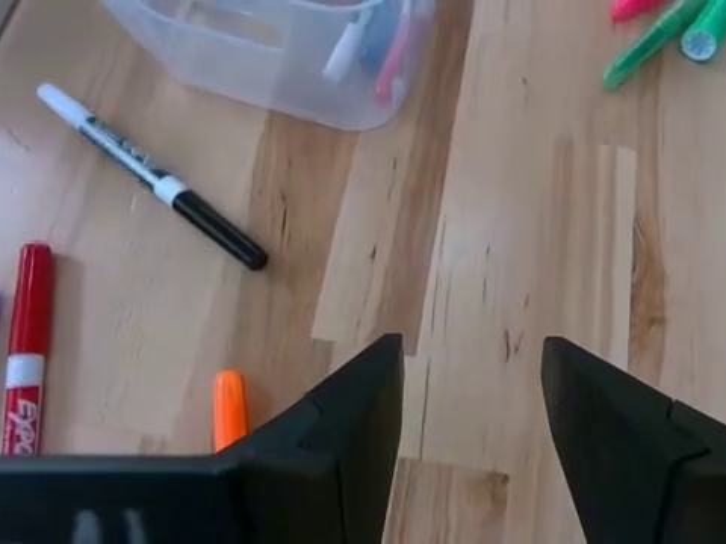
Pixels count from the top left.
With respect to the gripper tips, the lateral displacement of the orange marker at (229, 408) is 90 millimetres to the left.
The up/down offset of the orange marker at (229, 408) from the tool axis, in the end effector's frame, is 56 millimetres down.
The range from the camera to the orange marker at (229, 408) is 187 millimetres.
